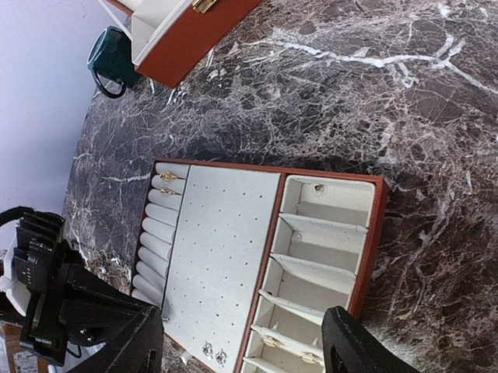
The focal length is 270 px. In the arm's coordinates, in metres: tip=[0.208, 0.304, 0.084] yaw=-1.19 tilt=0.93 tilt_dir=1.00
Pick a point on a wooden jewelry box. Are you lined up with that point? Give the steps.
Wooden jewelry box: pixel (250, 249)
Going straight down, the gripper lands at: (317, 296)
Offset right in the image ≈ -0.037 m
Offset up in the image ≈ 0.032 m
Image right, in the arm's axes = (cos(yaw), sin(yaw)) = (cos(-1.19), sin(-1.19)) = (0.372, -0.928)
Image up, in the arm's axes = (-sin(yaw), cos(yaw)) = (0.928, 0.372)
Move = offset right × image right + offset up × image up = -0.037 × (0.372, -0.928) + 0.032 × (0.928, 0.372) = (0.016, 0.046) m
New position = tip + move = (0.208, 0.304) + (0.016, 0.046) = (0.224, 0.350) m
Distance to move = √(0.016² + 0.046²) = 0.049 m
Lined up (within 0.02 m)? 0.049 ≥ 0.02, so no
